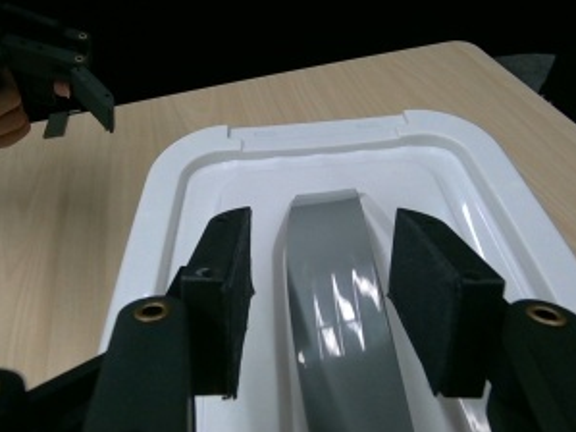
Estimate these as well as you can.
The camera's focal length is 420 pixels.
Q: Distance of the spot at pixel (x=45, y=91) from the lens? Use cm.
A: 26.9
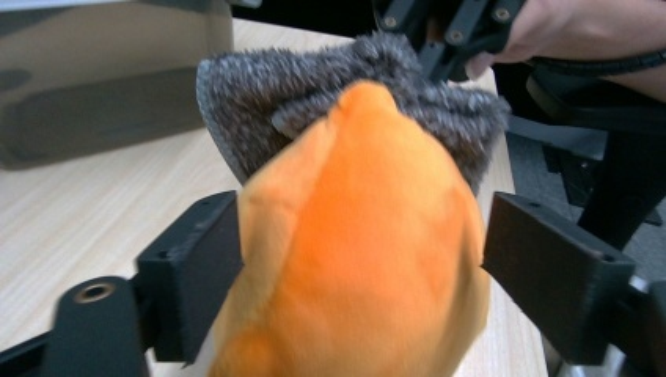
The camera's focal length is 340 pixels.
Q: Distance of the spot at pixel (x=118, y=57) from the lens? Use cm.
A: 23.9
